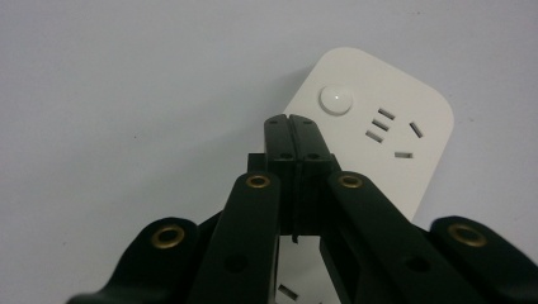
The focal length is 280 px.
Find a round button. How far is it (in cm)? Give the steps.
Position in the image: (336, 99)
Endpoints: (320, 100), (352, 100)
Apparent size = 352 − 320 = 32 px
Physical size ≈ 1.5 cm
Depth = focal length × physical size ÷ apparent size = 280 × 1.5 ÷ 32 = 13.1 cm
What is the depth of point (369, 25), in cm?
17.7
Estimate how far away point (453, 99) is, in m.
0.16
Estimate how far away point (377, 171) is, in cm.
11.5
